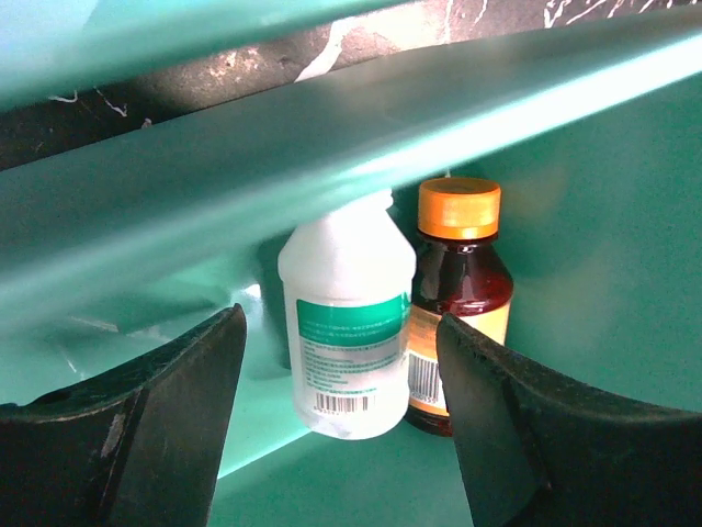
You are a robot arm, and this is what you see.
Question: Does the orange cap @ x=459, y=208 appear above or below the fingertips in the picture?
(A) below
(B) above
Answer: B

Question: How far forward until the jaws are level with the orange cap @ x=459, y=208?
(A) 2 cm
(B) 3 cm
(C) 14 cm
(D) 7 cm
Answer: B

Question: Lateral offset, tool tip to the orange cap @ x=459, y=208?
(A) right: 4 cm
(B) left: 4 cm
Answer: A

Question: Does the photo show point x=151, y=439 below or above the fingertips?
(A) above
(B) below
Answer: B

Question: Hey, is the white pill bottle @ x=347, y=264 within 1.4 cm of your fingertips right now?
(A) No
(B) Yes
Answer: A

